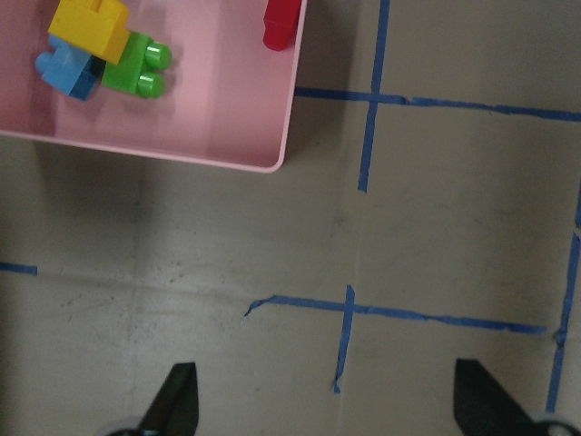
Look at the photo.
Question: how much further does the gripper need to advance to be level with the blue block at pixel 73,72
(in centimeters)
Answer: 30.8 centimeters.

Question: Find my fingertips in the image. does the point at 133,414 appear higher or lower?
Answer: The point at 133,414 is lower in the image.

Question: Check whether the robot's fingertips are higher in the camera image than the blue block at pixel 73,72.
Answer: No.

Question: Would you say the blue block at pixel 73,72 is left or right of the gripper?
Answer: For the blue block at pixel 73,72, it's left.

